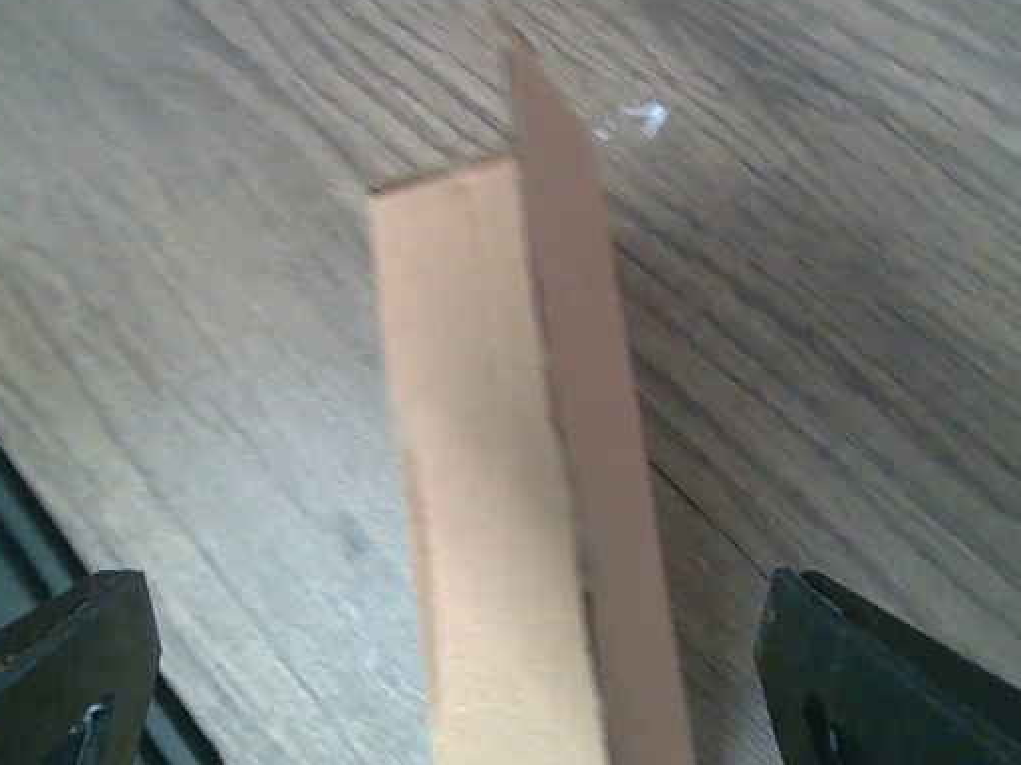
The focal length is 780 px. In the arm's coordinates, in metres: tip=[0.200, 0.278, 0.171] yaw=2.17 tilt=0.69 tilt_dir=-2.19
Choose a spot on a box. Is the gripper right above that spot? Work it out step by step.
Box: at (543, 601)
Where the gripper would land: (544, 570)
Error right in the image: about 0.000 m
Error up in the image: about -0.006 m
Image right, in the arm's axes = (cos(yaw), sin(yaw)) = (cos(2.17), sin(2.17)) = (-0.564, 0.826)
Image up, in the arm's axes = (-sin(yaw), cos(yaw)) = (-0.826, -0.564)
Move = error right * image right + error up * image up = 0.000 * (-0.564, 0.826) + (-0.006) * (-0.826, -0.564) = (0.005, 0.003) m
Goal = tip + move = (0.200, 0.278) + (0.005, 0.003) = (0.205, 0.281) m
Length of the move = sqrt(0.005^2 + 0.003^2) = 0.006 m
Lined up (within 0.02 m)? 0.006 < 0.02, so yes
